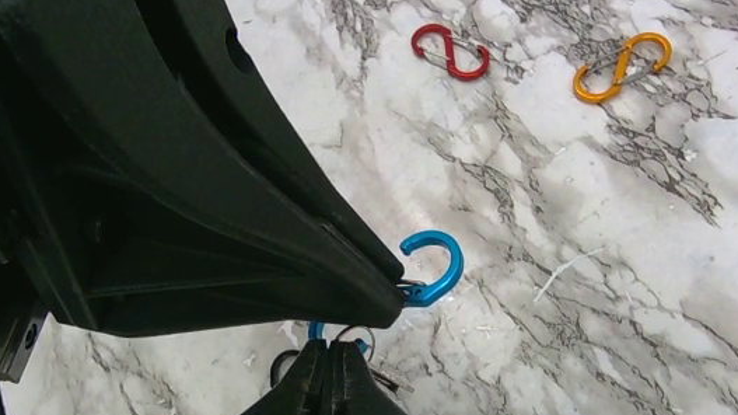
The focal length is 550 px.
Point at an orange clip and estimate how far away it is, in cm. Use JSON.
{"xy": [594, 97], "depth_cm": 28.1}
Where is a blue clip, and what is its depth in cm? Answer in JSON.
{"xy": [419, 296], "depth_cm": 15.2}
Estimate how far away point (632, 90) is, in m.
0.282
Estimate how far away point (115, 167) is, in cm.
8.0
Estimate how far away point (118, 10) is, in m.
0.071
